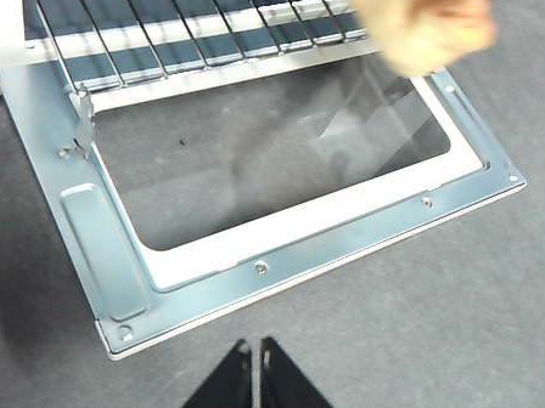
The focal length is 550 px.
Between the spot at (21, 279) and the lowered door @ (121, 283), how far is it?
2.6 inches

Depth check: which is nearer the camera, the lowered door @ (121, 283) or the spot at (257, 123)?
The lowered door @ (121, 283)

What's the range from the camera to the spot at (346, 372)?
12.5 inches

